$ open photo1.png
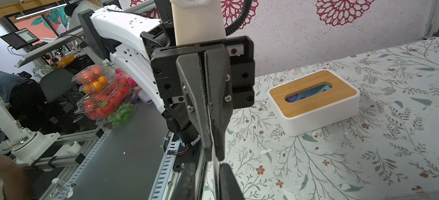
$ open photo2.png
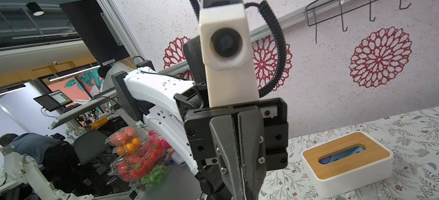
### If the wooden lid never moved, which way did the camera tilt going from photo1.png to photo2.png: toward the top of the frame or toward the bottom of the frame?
Toward the top of the frame

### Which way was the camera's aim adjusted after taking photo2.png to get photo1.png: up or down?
Down

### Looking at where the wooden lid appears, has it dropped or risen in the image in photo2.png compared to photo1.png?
Dropped

